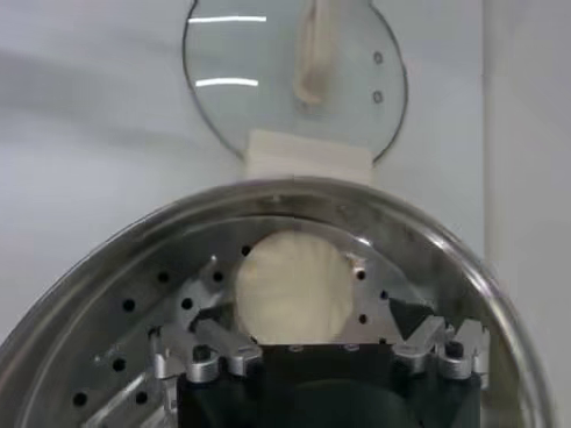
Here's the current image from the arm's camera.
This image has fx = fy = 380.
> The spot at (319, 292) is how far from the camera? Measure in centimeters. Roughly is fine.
24 cm
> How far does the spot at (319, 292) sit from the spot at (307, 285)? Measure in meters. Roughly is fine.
0.01 m
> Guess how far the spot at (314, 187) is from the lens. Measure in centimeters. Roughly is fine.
20 cm
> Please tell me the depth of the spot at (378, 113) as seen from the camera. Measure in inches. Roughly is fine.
19 in
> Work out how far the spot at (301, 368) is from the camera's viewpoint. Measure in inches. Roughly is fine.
6 in
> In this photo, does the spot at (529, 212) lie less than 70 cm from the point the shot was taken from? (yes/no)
yes
